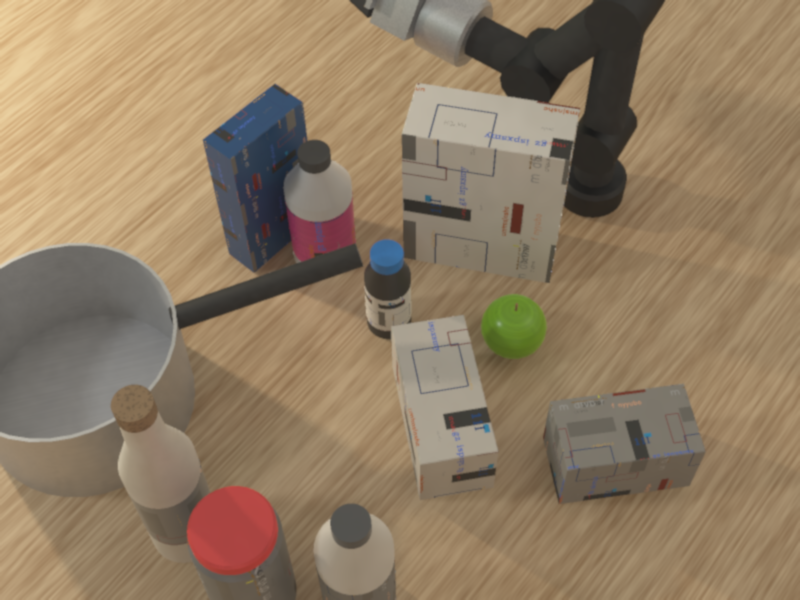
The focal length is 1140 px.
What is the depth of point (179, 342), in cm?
98.8
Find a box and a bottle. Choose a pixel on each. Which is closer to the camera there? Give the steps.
Box: pixel (256, 173), depth ≈ 104.7 cm
Bottle: pixel (355, 556), depth ≈ 83.4 cm
Compare the depths: 83.4 < 104.7
Answer: bottle
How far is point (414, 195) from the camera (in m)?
1.068
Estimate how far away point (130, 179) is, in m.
1.218
